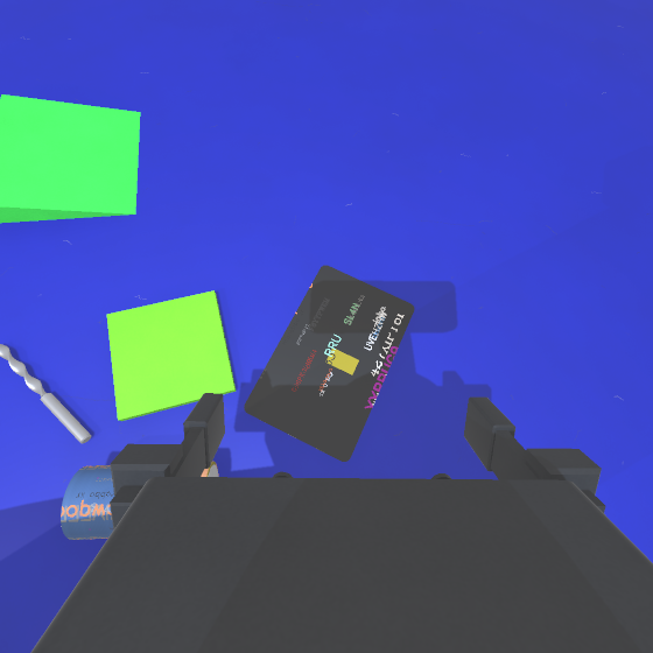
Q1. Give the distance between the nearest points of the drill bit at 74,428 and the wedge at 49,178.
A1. 6.8cm.

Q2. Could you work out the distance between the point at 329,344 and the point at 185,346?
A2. 6.8cm.

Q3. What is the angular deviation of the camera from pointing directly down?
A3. 20 degrees.

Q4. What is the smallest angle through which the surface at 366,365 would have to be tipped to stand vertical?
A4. 90 degrees.

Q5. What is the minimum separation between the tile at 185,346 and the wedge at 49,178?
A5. 5.7cm.

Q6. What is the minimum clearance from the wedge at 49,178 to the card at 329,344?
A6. 10.3cm.

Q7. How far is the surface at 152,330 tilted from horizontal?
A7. 0 degrees.

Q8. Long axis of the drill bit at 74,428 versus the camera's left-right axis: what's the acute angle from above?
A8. 41 degrees.

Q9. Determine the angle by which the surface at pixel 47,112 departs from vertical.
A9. 78 degrees.

